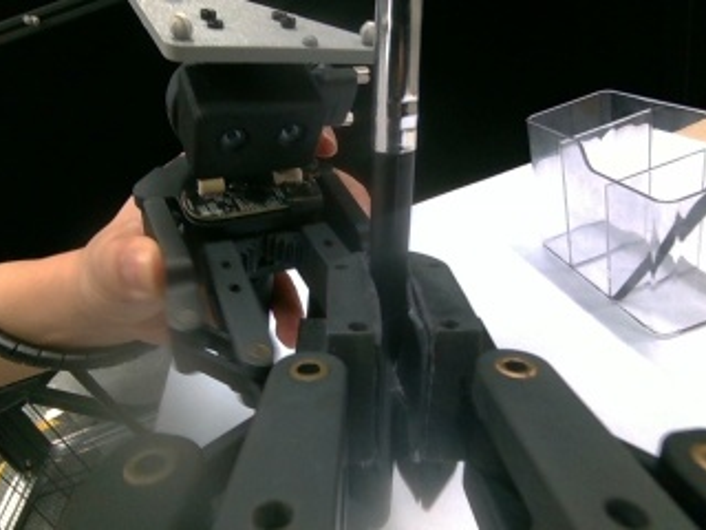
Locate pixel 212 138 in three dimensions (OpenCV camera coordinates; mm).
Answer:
(-43, -39, 145)

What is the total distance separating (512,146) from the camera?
0.865 meters

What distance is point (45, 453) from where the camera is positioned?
4.617 ft

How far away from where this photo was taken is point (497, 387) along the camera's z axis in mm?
66

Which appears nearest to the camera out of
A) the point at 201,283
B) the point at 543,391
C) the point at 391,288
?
the point at 543,391

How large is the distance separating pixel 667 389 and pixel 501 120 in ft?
2.256

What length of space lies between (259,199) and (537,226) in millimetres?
294

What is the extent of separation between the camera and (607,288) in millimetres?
295

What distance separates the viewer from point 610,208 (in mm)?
262

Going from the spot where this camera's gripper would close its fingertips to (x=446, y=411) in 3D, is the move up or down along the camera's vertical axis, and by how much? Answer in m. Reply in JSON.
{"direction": "down", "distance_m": 0.018}

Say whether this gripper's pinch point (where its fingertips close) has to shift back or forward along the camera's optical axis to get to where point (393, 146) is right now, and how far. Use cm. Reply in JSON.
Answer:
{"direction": "back", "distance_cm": 3.1}

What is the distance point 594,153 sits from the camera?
0.283m

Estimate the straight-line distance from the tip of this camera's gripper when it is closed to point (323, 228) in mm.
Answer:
57

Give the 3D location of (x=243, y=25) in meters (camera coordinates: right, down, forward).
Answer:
(-0.030, -0.065, 0.129)

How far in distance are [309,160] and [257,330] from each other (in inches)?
2.87

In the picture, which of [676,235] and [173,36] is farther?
[676,235]

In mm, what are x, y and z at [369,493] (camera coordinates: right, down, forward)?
(3, 39, 82)

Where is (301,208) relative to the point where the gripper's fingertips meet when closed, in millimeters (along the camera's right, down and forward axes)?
(-24, -26, 51)

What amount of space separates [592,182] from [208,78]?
0.711ft

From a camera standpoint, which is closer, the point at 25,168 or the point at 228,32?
the point at 228,32

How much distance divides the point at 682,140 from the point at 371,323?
27.3 centimetres

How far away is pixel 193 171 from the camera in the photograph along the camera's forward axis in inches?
6.21

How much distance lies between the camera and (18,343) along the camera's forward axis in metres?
0.217

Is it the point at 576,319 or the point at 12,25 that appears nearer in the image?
the point at 576,319

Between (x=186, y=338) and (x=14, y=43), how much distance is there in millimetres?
868

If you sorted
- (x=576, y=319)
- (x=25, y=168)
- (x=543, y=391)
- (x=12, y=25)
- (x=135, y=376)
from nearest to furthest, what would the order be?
(x=543, y=391), (x=576, y=319), (x=12, y=25), (x=25, y=168), (x=135, y=376)

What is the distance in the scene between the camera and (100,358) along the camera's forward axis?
0.750ft
